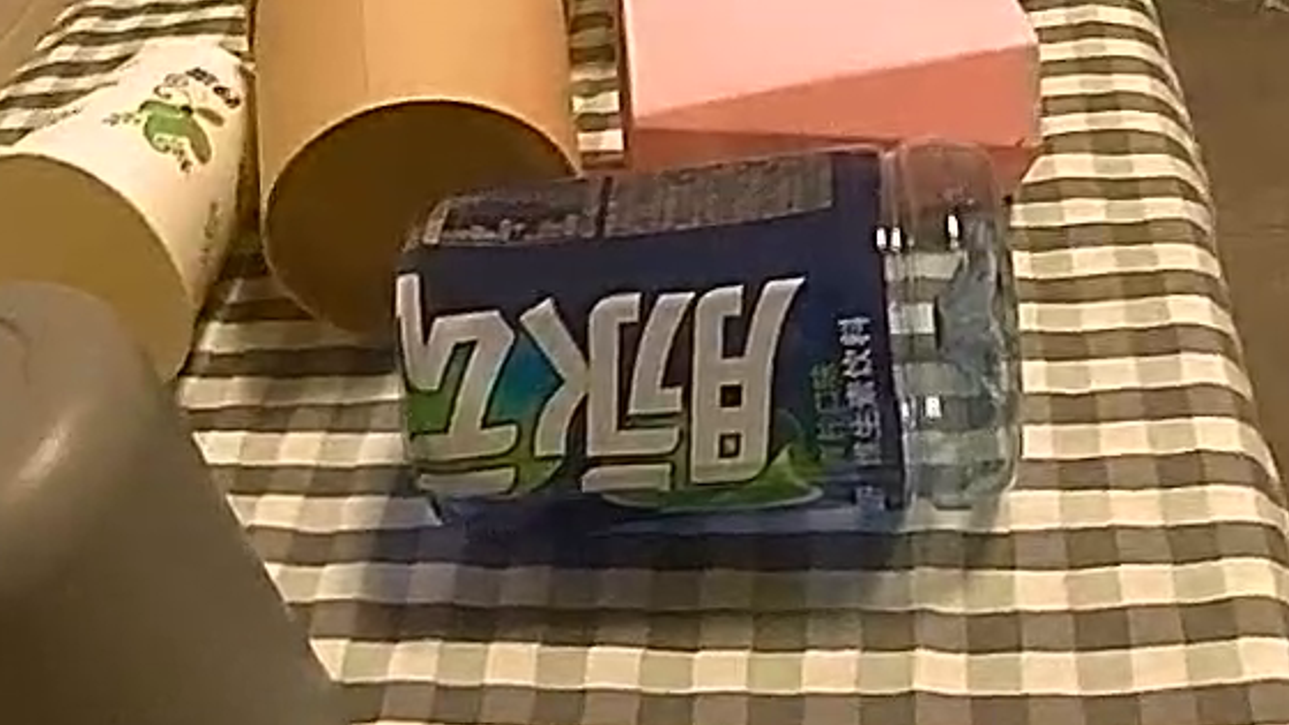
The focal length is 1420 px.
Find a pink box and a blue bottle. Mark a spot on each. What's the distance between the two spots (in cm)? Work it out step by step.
Pink box: pixel (740, 67), depth ≈ 30.6 cm
Blue bottle: pixel (751, 339), depth ≈ 24.0 cm
Gap across the image ≈ 6.0 cm
Depth gap = 30.6 - 24.0 = 6.6 cm
Total distance = √(gap across the image² + depth gap²) = √(6.0² + 6.6²) = 8.9 cm
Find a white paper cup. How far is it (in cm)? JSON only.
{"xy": [125, 203], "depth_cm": 29.1}
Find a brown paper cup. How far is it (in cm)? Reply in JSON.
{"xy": [406, 17], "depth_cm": 29.7}
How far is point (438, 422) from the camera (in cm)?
24.5
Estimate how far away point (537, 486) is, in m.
0.249
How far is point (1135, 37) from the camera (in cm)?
39.7
